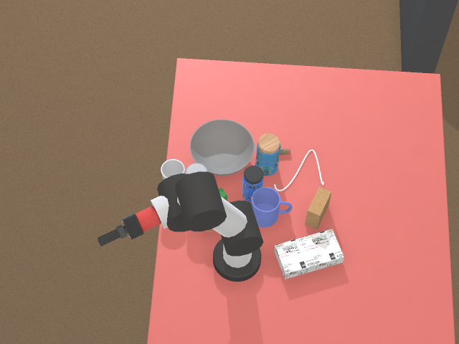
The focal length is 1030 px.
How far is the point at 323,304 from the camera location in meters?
2.871

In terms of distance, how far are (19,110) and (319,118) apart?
142.1cm

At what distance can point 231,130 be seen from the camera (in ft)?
10.220

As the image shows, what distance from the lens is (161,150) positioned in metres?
3.995

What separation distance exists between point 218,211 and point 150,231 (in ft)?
4.339

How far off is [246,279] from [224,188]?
0.303 metres

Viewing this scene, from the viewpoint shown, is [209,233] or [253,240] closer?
[253,240]

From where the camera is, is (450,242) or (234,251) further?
(450,242)

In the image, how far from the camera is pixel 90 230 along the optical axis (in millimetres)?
3812

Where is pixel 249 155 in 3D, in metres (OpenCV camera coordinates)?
(0.061, -0.048, 3.062)

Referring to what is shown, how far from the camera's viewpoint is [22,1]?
14.280 feet

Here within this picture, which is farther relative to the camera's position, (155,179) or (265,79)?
(155,179)

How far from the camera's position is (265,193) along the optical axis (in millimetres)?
2975

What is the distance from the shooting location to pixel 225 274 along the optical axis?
287.6 centimetres

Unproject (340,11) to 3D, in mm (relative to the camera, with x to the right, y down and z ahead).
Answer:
(468, -677, 4361)

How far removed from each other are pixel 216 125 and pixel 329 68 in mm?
439

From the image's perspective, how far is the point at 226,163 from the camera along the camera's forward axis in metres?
3.092

